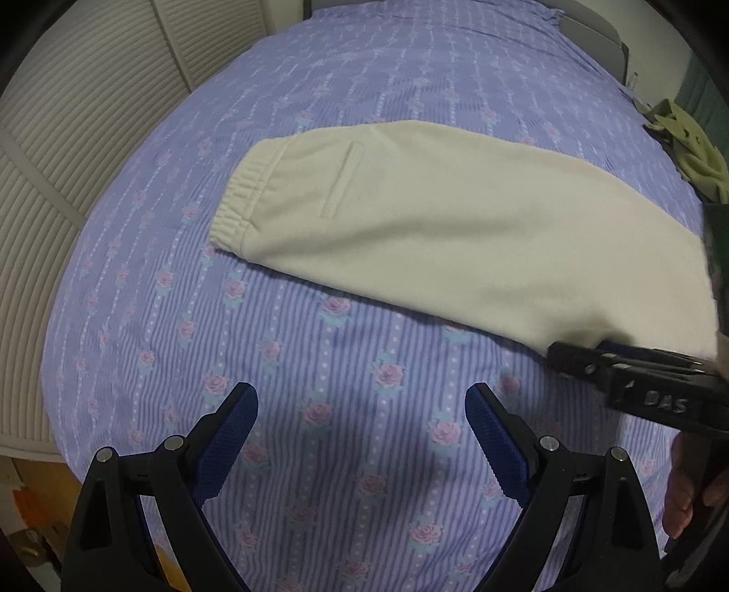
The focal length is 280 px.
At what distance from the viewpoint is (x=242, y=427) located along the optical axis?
0.305 ft

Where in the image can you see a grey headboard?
(587, 27)

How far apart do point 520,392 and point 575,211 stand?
0.677 feet

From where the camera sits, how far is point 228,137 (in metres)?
0.32

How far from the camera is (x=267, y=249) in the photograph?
0.23 m

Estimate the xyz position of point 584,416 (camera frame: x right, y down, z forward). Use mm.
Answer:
(195, 92, 172)

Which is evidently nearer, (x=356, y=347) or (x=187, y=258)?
(x=356, y=347)

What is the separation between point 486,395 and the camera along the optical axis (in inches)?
3.80

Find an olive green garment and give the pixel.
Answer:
[697, 150]

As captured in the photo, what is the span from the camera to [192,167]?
1.007ft

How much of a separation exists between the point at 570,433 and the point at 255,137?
1.590 feet

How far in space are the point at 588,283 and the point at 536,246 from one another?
67 mm

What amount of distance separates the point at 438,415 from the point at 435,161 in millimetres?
237

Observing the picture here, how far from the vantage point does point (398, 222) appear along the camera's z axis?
0.737ft

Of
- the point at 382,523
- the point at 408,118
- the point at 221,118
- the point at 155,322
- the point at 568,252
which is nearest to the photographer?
the point at 382,523

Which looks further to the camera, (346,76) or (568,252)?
(346,76)

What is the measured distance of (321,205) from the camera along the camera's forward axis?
219 mm

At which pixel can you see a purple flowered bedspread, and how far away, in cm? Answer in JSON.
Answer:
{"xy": [318, 432], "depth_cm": 19.2}

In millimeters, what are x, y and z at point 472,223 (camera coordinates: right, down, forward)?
(98, -76, 223)

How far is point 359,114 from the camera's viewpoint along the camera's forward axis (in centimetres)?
30.1
